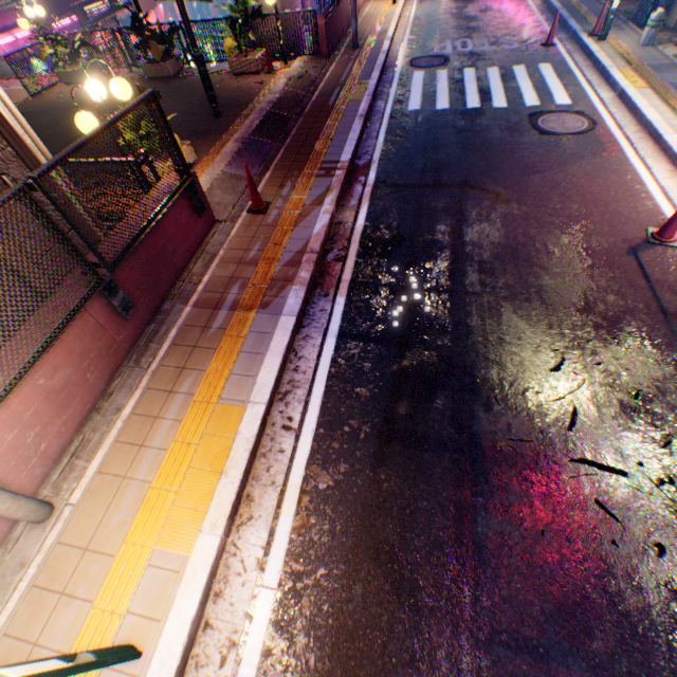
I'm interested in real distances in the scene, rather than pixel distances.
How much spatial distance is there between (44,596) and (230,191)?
6.53 meters

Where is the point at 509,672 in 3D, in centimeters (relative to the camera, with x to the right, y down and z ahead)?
(132, 258, 262)

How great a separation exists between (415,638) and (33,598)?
3382mm

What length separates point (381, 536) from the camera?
10.7 ft

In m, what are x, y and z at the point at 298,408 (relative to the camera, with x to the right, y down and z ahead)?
(-0.48, 0.86, 4.14)

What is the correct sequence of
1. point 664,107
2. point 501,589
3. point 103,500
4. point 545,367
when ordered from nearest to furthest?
point 501,589 → point 103,500 → point 545,367 → point 664,107

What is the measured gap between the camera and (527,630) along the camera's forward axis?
2750 millimetres

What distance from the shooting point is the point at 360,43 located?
13062mm

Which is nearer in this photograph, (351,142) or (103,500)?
(103,500)

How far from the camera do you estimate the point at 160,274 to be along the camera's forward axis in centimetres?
503

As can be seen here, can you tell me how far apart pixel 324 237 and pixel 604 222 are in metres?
4.73

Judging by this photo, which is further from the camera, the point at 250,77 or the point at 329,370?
the point at 250,77

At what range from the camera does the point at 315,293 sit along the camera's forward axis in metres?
5.31

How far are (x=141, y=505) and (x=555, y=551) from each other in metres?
3.98

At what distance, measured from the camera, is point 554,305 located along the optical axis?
15.5ft

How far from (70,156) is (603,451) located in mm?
6229

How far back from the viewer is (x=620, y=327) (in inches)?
174

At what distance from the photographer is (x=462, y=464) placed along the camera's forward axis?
11.7ft

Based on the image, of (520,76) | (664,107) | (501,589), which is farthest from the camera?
(520,76)

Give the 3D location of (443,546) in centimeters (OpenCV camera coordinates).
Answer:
(98, 194, 315)

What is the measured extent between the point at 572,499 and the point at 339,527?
2.29 metres

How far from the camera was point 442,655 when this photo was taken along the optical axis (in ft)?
8.89

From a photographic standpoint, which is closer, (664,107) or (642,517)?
(642,517)
